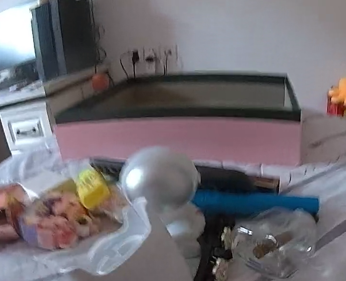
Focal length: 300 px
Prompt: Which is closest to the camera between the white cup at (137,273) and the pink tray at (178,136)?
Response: Closer: the white cup

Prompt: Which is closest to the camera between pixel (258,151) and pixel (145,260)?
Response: Closer: pixel (145,260)

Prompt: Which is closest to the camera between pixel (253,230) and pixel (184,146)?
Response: Closer: pixel (253,230)

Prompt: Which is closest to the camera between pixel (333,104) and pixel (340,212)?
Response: Closer: pixel (340,212)

